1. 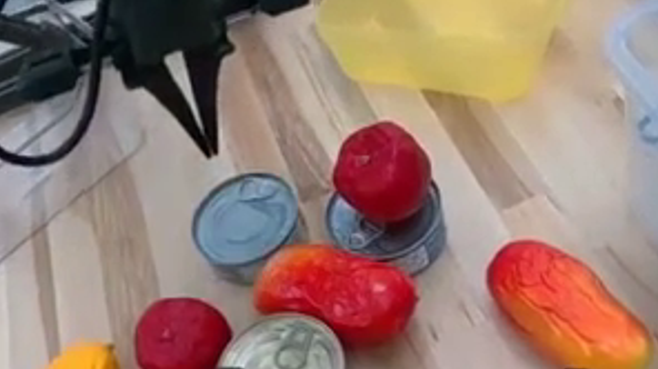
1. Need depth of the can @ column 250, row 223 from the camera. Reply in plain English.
Roughly 21.9 inches.
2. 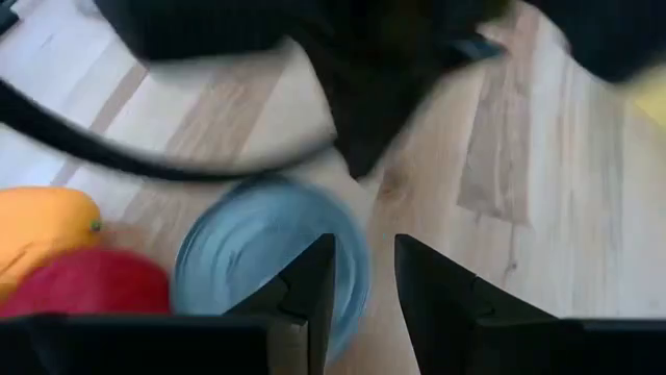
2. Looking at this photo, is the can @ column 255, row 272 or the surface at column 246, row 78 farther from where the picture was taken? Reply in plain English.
My answer is the surface at column 246, row 78.
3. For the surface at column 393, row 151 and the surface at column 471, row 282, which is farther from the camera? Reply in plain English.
I think the surface at column 393, row 151.
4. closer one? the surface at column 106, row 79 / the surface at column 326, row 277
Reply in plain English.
The surface at column 326, row 277 is nearer.
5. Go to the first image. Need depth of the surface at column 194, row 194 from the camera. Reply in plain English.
Maybe 25.0 inches.
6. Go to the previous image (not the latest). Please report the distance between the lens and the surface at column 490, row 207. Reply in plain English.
The depth is 21.5 inches.
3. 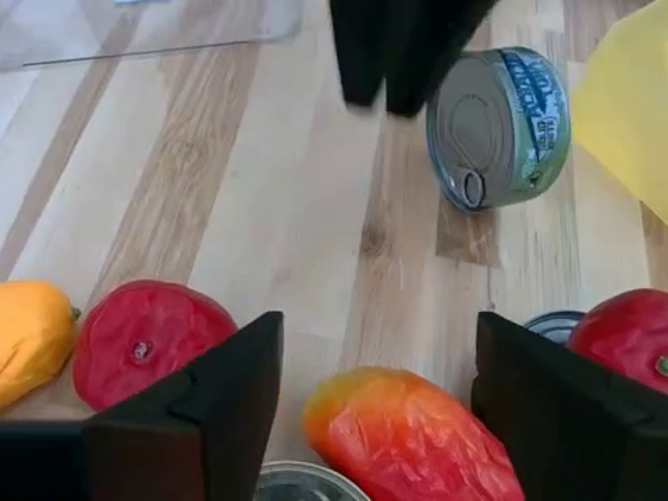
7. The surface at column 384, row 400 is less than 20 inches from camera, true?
yes
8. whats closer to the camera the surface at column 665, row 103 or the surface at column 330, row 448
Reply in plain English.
The surface at column 330, row 448 is nearer.
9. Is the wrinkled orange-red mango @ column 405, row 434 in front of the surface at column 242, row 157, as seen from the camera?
yes
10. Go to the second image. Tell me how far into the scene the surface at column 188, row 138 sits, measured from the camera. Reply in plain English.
Close to 8.4 inches.
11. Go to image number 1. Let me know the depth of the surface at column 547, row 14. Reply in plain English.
Estimated at 23.4 inches.
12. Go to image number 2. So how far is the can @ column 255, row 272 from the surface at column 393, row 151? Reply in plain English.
They're about 4.2 inches apart.
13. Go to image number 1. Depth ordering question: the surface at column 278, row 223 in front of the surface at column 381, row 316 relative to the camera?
no
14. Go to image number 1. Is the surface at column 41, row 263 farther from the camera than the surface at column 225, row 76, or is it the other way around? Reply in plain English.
That's the surface at column 225, row 76.
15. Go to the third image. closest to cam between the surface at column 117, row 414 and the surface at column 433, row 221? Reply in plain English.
The surface at column 117, row 414, I think.
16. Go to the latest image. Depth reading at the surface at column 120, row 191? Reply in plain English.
It's roughly 10.3 inches from the lens.
